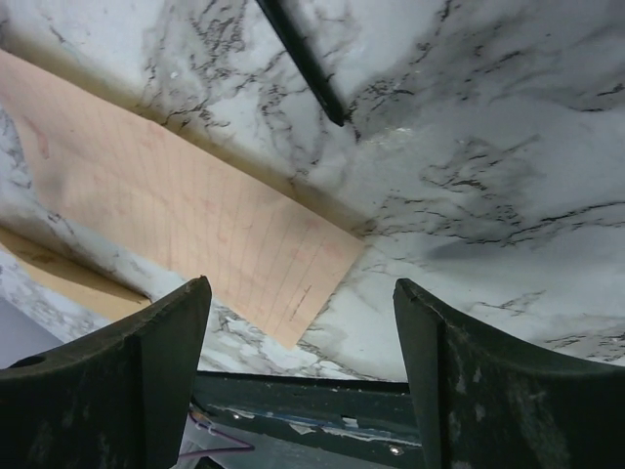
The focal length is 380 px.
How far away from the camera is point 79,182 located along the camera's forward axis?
0.241 metres

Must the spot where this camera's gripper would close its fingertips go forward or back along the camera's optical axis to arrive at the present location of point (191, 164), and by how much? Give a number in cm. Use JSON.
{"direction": "forward", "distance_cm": 2.2}

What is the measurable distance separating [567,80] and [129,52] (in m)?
0.150

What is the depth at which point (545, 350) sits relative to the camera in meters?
0.078

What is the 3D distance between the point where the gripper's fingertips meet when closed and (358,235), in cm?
3.4

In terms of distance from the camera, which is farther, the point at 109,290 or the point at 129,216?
the point at 109,290

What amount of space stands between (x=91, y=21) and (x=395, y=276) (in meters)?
0.160

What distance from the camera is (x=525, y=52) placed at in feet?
0.303

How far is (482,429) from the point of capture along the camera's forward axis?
70 millimetres

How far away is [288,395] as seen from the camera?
0.350 m

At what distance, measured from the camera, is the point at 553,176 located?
0.361 ft

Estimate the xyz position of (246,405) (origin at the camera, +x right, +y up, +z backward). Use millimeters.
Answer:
(-79, -193, -438)

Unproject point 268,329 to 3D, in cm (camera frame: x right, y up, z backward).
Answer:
(-3.3, -6.4, -26.4)

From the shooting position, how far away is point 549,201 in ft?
0.379

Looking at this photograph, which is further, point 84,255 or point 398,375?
point 84,255

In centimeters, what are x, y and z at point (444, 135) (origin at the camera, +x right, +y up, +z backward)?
(3.9, 3.1, -11.6)

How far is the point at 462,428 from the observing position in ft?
0.263

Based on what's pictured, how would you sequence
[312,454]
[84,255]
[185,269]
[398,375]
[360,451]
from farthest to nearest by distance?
[312,454] → [360,451] → [84,255] → [185,269] → [398,375]

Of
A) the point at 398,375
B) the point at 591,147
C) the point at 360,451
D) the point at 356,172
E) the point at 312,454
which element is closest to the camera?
the point at 591,147

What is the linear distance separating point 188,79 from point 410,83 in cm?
8.4

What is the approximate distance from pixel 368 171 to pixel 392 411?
20.3cm

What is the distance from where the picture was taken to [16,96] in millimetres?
194

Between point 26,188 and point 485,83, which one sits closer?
point 485,83

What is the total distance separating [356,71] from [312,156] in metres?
0.038

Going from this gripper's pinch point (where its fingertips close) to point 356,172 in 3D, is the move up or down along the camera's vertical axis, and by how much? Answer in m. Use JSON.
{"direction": "up", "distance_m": 0.043}

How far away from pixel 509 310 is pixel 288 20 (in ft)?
0.441

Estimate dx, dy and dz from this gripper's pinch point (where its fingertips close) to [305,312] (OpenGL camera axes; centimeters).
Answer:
(0.0, -2.5, -7.7)
